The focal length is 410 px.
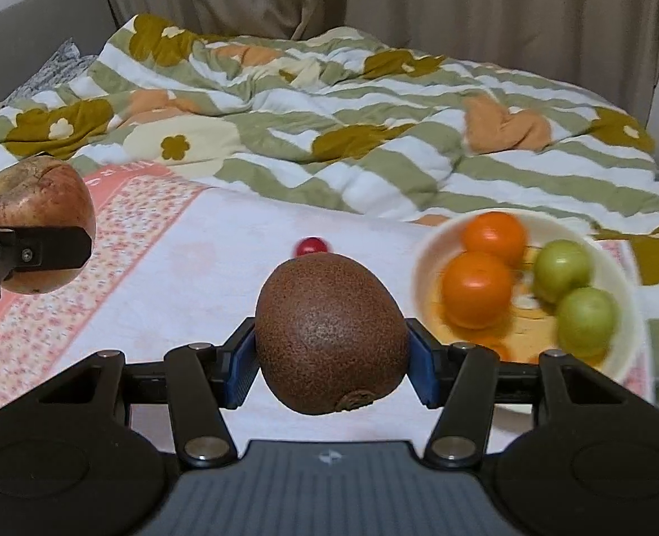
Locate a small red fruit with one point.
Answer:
(310,246)

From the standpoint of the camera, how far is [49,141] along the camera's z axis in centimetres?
90.3

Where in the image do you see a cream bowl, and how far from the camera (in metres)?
[627, 337], 0.267 metres

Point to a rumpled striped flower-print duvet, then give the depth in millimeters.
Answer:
[351,128], 869 millimeters

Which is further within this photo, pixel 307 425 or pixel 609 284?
pixel 609 284

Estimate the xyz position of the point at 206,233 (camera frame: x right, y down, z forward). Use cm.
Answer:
(-12.4, -3.4, 41.2)

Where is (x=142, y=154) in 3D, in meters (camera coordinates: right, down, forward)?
(-0.409, -0.242, 0.832)

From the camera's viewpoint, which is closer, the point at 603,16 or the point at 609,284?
the point at 609,284

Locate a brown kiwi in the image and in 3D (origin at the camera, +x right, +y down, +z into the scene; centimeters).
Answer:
(330, 333), at (0.0, 1.8, 11.5)

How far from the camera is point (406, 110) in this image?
2.955 feet

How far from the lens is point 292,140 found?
84.2cm

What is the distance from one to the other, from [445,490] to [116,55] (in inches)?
54.03

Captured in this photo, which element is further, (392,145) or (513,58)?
(513,58)

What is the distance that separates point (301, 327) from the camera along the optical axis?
0.117m

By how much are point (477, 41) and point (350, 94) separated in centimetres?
59.1

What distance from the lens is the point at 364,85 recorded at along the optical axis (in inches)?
41.37

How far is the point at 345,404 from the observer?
11.7cm

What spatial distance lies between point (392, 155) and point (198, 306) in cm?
49.3

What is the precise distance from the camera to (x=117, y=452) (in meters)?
0.054

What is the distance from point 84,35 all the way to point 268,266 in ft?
5.227

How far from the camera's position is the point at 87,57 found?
124.6cm
